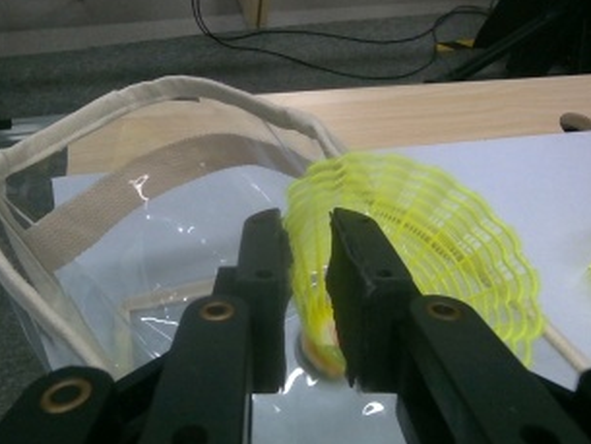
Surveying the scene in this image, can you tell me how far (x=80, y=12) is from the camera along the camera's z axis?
56.36 inches

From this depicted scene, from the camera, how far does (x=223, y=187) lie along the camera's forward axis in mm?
342

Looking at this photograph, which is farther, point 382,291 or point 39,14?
point 39,14

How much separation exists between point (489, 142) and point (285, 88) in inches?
42.69

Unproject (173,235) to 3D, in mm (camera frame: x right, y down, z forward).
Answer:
(-94, 10, 318)

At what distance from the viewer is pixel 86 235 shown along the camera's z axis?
0.201 metres

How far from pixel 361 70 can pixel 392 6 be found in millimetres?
461

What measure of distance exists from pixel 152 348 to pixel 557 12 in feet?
5.270

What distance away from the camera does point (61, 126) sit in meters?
0.183

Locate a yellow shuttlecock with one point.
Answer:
[427, 239]

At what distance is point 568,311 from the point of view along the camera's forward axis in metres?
0.349

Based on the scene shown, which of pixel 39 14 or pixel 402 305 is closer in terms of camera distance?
pixel 402 305

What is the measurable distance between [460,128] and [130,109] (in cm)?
37.5

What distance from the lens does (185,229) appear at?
32.2 cm

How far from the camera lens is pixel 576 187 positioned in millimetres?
421

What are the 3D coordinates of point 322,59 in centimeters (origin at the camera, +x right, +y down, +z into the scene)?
(9.7, -59.3, 153.6)

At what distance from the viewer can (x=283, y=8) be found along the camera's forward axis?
1.641m
